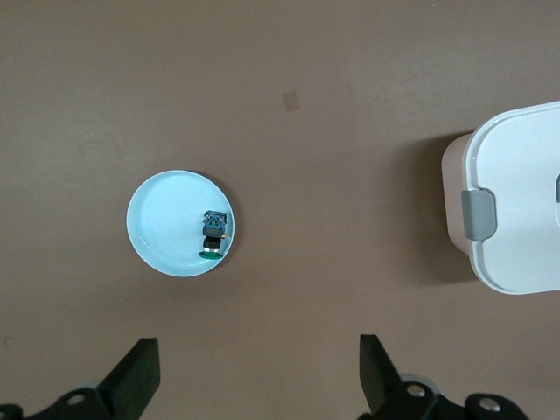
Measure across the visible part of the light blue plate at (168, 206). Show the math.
Real size: about 18.3 cm
Edges: (180, 171), (180, 276)
Size in the image = 276 - 171 = 105 px
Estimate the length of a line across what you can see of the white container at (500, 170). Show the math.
Real size: about 22.8 cm
Edges: (500, 115), (500, 291)
Size in the image = 291 - 115 = 176 px
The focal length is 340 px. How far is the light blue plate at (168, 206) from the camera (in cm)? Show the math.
Distance = focal length * real size / size in the image = 340 * 18.3 / 105 = 59.3 cm
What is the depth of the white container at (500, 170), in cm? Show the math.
Distance = focal length * real size / size in the image = 340 * 22.8 / 176 = 44.0 cm
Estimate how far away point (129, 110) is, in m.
0.56
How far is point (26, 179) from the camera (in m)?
0.59
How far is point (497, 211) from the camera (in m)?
0.42
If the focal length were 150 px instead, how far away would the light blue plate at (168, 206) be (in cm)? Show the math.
Distance = focal length * real size / size in the image = 150 * 18.3 / 105 = 26.1 cm
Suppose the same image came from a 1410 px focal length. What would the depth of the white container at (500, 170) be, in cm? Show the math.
Distance = focal length * real size / size in the image = 1410 * 22.8 / 176 = 182.7 cm
